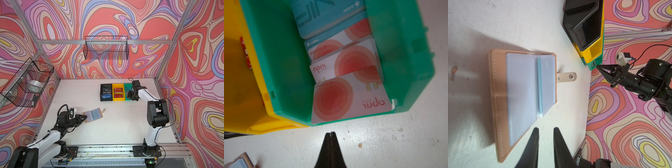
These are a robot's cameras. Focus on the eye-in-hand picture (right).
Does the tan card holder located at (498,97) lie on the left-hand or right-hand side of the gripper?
Left
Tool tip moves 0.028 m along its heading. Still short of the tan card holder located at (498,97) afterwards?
No
